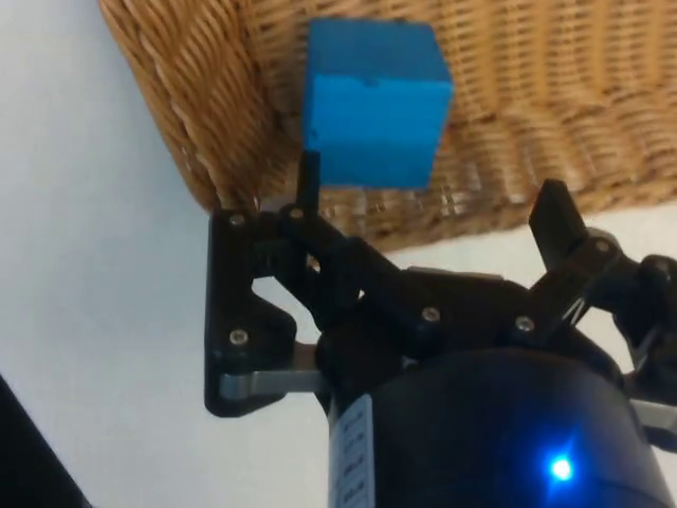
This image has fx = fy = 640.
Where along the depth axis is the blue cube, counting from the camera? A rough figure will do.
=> About 0.23m.
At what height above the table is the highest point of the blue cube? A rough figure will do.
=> About 0.07m.
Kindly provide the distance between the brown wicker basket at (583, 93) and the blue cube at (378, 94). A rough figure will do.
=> About 0.12m.
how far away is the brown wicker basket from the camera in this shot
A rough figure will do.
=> About 0.30m.
